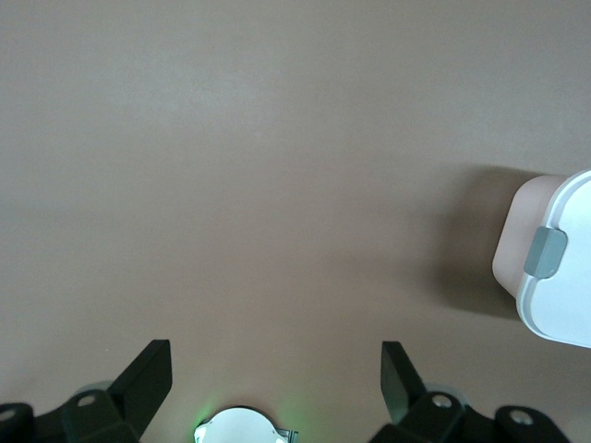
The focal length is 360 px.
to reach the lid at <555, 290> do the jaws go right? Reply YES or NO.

YES.

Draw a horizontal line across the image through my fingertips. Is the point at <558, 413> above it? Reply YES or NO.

NO.

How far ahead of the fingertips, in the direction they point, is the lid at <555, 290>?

26.0 centimetres.

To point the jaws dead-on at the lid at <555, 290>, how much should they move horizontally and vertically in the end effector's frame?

Right: 31.8 centimetres, down: 3.8 centimetres.

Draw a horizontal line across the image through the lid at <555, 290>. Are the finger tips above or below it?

Below.

